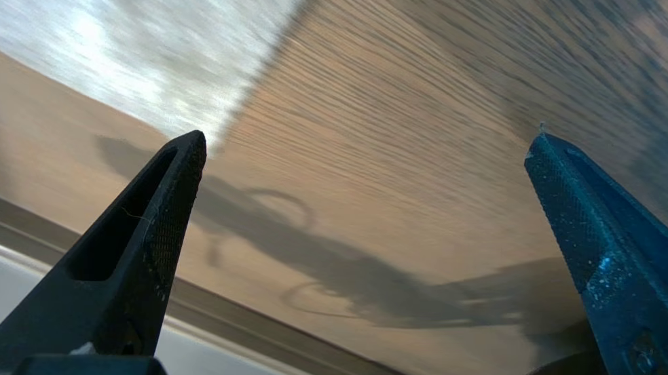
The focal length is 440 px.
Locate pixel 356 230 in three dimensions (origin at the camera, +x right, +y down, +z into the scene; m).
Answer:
(0.019, 0.039, 0.394)

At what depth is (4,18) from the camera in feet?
0.886

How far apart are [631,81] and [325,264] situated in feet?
1.154

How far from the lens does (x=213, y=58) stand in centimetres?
24.5

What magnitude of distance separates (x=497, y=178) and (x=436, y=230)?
0.296 ft

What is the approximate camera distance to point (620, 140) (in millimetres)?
217

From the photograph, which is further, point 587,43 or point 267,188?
point 267,188

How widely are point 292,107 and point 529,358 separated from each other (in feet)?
1.474

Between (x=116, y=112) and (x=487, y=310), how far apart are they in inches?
15.56

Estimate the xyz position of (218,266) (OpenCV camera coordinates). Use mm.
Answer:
(-157, 107, 598)

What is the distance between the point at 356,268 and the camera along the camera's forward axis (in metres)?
0.469

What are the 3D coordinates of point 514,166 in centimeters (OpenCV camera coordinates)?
(10.6, -1.2, 25.8)

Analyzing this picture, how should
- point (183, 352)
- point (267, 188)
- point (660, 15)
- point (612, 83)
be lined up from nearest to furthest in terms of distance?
point (660, 15) → point (612, 83) → point (267, 188) → point (183, 352)

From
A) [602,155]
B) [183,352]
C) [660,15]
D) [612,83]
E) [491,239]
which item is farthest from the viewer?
[183,352]

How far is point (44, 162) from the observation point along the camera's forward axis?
475mm

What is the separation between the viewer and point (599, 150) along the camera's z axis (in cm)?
22.7

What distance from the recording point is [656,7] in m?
0.159

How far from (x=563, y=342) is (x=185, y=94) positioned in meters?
0.438

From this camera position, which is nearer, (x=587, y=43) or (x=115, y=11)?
(x=587, y=43)

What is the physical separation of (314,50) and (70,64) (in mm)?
181

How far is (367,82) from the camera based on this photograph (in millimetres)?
235

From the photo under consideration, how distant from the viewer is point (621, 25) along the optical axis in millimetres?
169

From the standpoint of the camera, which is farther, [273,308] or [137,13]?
[273,308]
